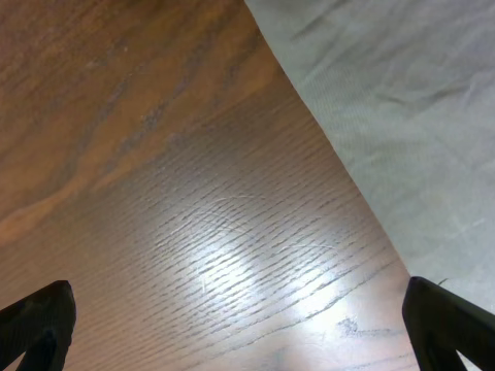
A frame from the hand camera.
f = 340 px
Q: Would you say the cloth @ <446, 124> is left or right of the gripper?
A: right
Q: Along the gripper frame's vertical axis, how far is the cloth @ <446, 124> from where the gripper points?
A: 0.8 in up
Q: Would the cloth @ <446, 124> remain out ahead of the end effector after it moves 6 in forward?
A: no
